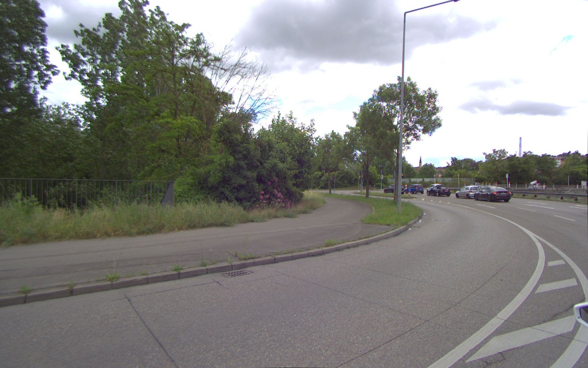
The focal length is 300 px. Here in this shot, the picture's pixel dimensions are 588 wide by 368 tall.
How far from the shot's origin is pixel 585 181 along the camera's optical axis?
79.0 meters

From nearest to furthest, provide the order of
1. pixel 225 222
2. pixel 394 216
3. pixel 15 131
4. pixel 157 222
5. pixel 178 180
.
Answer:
1. pixel 157 222
2. pixel 225 222
3. pixel 394 216
4. pixel 178 180
5. pixel 15 131

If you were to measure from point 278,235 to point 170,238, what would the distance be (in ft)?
9.18

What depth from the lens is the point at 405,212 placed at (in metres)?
15.7

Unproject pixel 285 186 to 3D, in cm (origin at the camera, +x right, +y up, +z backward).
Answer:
(-59, 0, -1722)

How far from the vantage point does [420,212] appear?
18.1 metres

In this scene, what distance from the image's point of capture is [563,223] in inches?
505

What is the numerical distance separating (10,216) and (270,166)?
9408 mm

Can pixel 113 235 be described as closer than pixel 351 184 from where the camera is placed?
Yes

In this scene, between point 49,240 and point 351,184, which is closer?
point 49,240

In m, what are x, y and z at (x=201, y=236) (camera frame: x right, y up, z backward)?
(-2.48, -1.26, -7.86)

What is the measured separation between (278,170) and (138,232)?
8.96 metres

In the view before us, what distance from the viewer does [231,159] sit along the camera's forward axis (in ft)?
43.7

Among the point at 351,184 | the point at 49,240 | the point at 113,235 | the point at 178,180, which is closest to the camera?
the point at 49,240

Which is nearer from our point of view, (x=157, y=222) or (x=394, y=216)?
(x=157, y=222)

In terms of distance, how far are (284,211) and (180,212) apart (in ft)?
17.1

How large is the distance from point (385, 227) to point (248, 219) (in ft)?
16.7

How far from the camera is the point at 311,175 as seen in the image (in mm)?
18938

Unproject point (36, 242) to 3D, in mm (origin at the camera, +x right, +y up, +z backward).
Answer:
(-5724, -1188, -6641)

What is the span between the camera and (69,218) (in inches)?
329

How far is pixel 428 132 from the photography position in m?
24.4

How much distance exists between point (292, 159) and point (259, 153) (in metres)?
2.54

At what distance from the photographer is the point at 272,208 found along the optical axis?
13492mm
